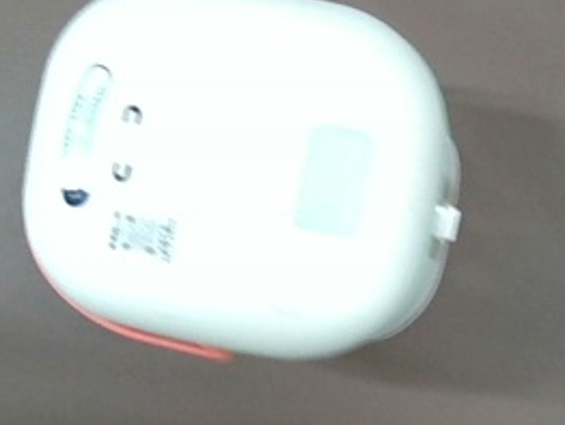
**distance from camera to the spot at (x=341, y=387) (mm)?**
531 mm

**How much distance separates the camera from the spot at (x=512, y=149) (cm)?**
51.7 cm

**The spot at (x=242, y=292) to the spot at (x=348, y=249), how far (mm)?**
50 mm

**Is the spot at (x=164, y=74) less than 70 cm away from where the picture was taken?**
yes

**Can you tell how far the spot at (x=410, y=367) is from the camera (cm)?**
52.0 cm

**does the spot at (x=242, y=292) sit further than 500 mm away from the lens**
no

